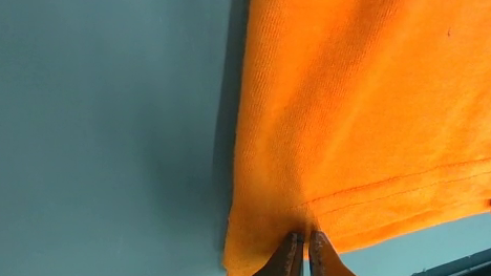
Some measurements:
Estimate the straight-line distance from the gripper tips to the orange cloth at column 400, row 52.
~72 mm
